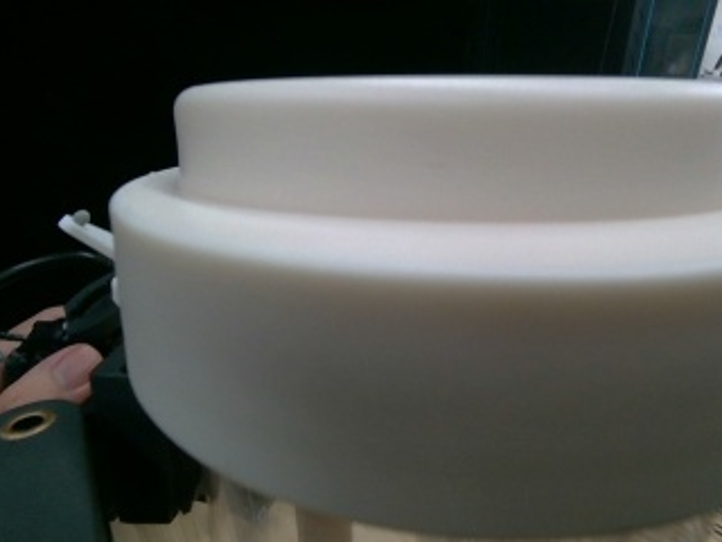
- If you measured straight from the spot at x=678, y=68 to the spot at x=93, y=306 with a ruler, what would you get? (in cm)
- 189.8cm
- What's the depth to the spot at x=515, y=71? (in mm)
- 1378mm
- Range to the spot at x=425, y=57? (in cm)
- 134.0cm
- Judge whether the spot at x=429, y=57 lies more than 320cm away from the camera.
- no
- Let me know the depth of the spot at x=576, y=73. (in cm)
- 125.7cm
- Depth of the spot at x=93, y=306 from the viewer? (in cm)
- 21.5cm
